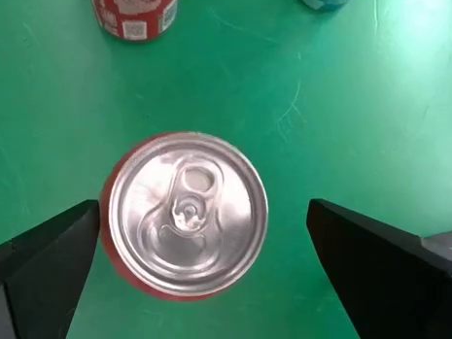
**Question:** distance left right from fingers to the red can at pixel (x=188, y=213)?
**Answer:** Left by 0.008 meters

**Question:** depth from camera for the red can at pixel (x=188, y=213)
**Answer:** 0.106 meters

